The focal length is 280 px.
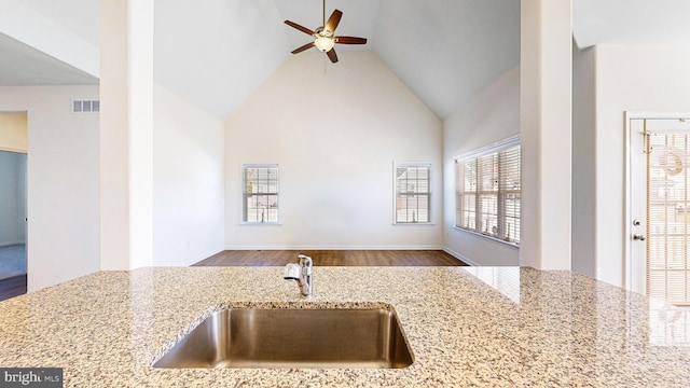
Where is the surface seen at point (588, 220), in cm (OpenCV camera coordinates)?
(229, 25, 268)

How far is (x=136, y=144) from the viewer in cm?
133

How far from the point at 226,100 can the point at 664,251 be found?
21.0 feet

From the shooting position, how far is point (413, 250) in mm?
6023

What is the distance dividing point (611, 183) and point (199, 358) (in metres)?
3.45

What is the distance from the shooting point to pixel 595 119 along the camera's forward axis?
103 inches

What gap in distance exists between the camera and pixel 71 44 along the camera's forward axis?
2.84 metres

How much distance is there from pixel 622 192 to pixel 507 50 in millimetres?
1933

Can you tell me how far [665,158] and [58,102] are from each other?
6.45 metres

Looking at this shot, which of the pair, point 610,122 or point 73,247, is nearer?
point 610,122

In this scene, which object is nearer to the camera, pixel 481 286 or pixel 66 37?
pixel 481 286

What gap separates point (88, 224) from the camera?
11.1 feet

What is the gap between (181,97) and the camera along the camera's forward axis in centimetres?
449

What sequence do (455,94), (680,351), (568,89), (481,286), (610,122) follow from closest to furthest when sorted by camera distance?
1. (680,351)
2. (481,286)
3. (568,89)
4. (610,122)
5. (455,94)

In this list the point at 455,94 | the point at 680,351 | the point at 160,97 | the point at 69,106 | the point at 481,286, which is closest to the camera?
the point at 680,351

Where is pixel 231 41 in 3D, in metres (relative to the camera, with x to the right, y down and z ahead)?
(-1.71, -2.29, 4.26)

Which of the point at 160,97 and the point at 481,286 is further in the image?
the point at 160,97

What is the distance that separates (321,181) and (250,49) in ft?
9.06

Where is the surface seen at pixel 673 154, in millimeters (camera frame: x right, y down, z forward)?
(3052, -366, 2637)

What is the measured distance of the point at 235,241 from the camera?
239 inches

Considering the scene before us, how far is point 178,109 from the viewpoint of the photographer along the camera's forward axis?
4.43 m

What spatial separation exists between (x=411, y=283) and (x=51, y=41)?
150 inches

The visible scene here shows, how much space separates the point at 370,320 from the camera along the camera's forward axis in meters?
0.98
